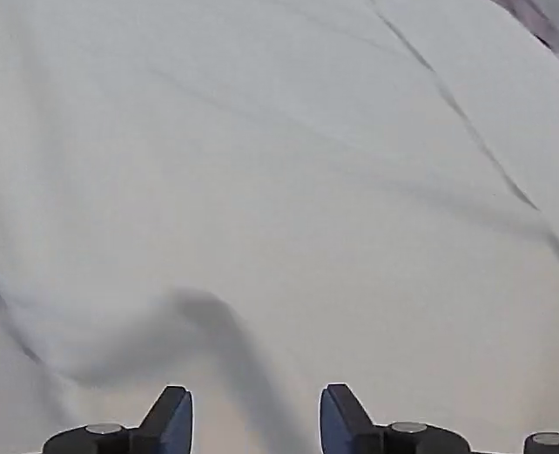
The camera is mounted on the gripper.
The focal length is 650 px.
**Question:** How far are the spot at (501, 230) and the spot at (388, 227) from each other? Report lengths in cm.
**Answer:** 8.5 centimeters.

**Question:** Where along the depth axis is the spot at (501, 230), counting from the camera? Report lengths in cm.
**Answer:** 39.8 centimeters.

**Question:** Is it the spot at (316, 98) or the spot at (172, 366) that's closer to the camera?
**Answer:** The spot at (172, 366).

**Question:** Let me check the distance from the spot at (12, 14) to the spot at (172, 366). Report lengths in cm.
**Answer:** 28.2 centimeters.

**Question:** Estimate how far from the lens the spot at (286, 166) is. Report lengths in cm.
**Answer:** 37.7 centimeters.

